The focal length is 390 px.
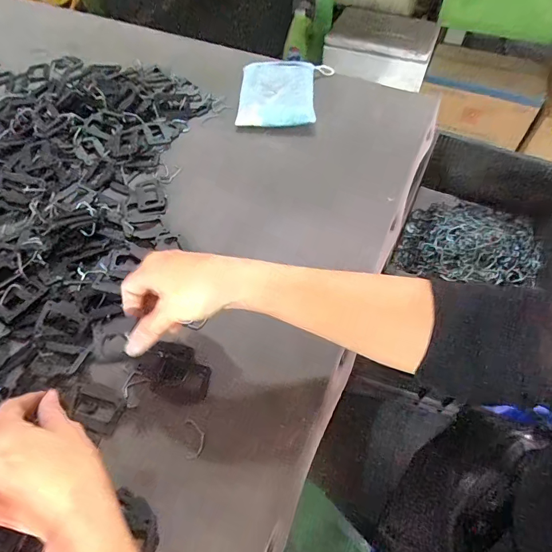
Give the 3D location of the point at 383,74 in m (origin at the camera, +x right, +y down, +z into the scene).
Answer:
(0.442, -0.830, 1.619)

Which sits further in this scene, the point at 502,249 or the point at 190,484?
the point at 502,249

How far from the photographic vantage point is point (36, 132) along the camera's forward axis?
0.56 meters

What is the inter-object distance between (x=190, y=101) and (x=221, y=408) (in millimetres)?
486

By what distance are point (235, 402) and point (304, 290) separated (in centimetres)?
13.5

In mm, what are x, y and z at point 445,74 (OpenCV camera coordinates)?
(713, -848, 1658)

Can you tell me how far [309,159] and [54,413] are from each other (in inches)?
19.75

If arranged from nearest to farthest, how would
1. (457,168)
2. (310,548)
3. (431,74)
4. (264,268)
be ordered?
(264,268), (457,168), (310,548), (431,74)

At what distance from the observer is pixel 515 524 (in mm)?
269

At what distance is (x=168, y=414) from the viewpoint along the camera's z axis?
353 mm

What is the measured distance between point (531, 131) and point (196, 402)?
1.78 metres

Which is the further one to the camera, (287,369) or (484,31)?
(484,31)

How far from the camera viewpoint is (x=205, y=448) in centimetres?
33.8

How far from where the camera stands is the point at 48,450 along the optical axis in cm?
26.9

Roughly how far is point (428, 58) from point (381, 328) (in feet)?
4.92

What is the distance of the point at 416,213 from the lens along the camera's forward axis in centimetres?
73.3

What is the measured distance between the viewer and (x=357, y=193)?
26.89 inches

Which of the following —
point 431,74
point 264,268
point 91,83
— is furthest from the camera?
point 431,74

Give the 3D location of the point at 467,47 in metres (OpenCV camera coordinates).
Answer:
(0.819, -0.975, 1.682)

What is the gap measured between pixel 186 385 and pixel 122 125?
0.41 meters

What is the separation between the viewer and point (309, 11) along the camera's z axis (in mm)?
1701

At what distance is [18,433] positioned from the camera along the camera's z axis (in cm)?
27.1

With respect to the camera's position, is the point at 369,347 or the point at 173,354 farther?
the point at 173,354
